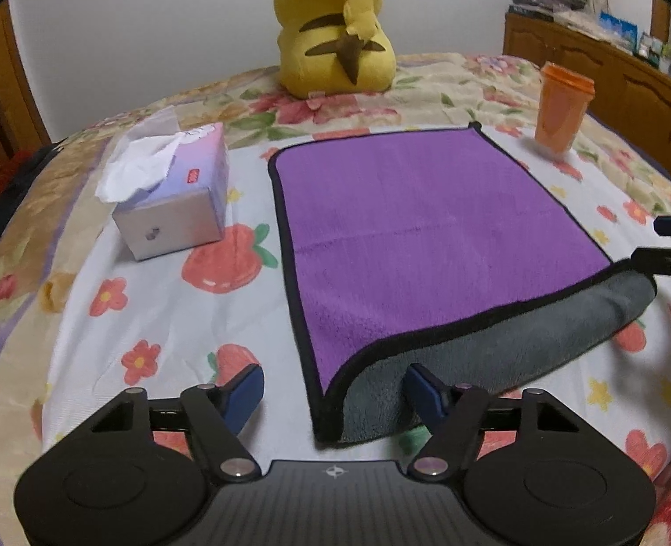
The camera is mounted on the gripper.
The image puts pixel 360,324 at a depth of 20.2 cm.
The image puts pixel 587,397 at a depth of 15.6 cm.
Pixel 368,404 is at a depth of 14.7 cm.
The estimated depth of pixel 322,156 from the camera is 35.5 cm.
The camera's distance to pixel 532,93 is greater than its distance to pixel 349,89 by 12.5 cm.
